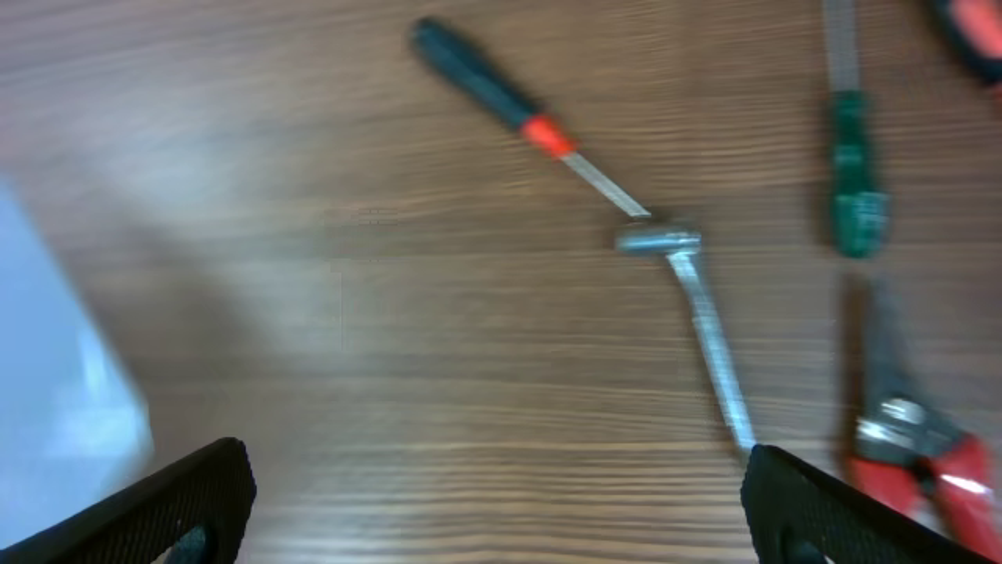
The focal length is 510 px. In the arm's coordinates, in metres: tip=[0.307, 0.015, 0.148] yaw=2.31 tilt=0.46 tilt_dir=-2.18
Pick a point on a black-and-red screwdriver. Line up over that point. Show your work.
Black-and-red screwdriver: at (450, 54)
Spot straight below the gripper: (532, 358)
Offset right in the picture ≈ -0.039 m
Offset up in the picture ≈ 0.147 m
Picture right, in the arm's axes = (cos(yaw), sin(yaw)) = (cos(2.31), sin(2.31)) = (-0.674, 0.739)
Picture up, in the arm's axes = (-sin(yaw), cos(yaw)) = (-0.739, -0.674)
Move = offset right × picture right + offset up × picture up = -0.039 × (-0.674, 0.739) + 0.147 × (-0.739, -0.674) = (-0.082, -0.128) m
Goal = tip + move = (0.307, 0.015) + (-0.082, -0.128) = (0.225, -0.113) m
Length of the move = √((-0.082)² + (-0.128)²) = 0.152 m
Lined up before the move (within 0.02 m)? 0.152 ≥ 0.02, so no
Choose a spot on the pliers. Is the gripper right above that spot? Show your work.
Pliers: at (916, 453)
Spot straight below the gripper: (532, 358)
Offset right in the picture ≈ 0.167 m
Offset up in the picture ≈ -0.034 m
Picture right, in the arm's axes = (cos(yaw), sin(yaw)) = (cos(2.31), sin(2.31)) = (-0.674, 0.739)
Picture up, in the arm's axes = (-sin(yaw), cos(yaw)) = (-0.739, -0.674)
Move = offset right × picture right + offset up × picture up = 0.167 × (-0.674, 0.739) + (-0.034) × (-0.739, -0.674) = (-0.087, 0.146) m
Goal = tip + move = (0.307, 0.015) + (-0.087, 0.146) = (0.220, 0.161) m
Length of the move = √((-0.087)² + 0.146²) = 0.170 m
Lined up (within 0.02 m)? 0.170 ≥ 0.02, so no
